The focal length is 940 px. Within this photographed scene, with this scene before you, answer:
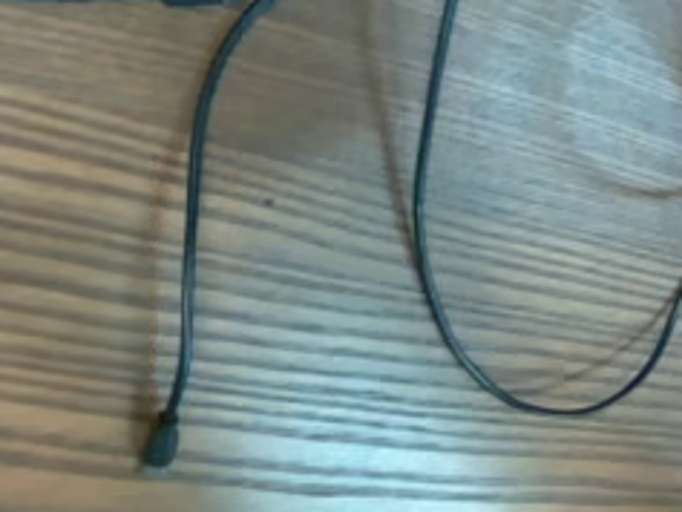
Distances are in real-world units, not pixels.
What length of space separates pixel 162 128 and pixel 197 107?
11mm

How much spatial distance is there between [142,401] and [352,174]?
9.8 centimetres

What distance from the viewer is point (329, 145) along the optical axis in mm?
287

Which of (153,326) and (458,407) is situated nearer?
(153,326)

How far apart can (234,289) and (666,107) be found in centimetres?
17.4

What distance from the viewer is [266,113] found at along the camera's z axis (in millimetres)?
273

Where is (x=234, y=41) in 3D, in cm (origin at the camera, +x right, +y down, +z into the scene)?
(-3.0, -6.0, 25.7)

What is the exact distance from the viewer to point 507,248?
1.110ft

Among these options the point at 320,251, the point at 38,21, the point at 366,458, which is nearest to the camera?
the point at 38,21

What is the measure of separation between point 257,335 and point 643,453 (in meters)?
0.217

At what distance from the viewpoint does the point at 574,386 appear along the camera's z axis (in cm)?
38.9

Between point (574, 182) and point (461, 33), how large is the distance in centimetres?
8.0

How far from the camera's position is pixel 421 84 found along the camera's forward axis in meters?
0.292

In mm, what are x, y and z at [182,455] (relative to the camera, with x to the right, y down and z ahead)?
(-53, 66, 315)

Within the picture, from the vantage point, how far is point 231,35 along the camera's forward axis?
25.6 cm

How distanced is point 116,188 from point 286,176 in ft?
0.171

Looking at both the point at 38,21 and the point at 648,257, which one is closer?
the point at 38,21

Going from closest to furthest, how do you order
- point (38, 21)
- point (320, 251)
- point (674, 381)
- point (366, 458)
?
point (38, 21) < point (320, 251) < point (366, 458) < point (674, 381)

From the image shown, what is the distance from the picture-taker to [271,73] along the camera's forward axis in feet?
0.878

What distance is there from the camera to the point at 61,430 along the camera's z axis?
0.289 m

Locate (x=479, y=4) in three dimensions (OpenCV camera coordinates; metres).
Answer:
(0.043, -0.079, 0.288)

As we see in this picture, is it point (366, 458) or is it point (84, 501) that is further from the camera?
point (366, 458)

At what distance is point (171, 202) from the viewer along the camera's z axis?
0.272 metres
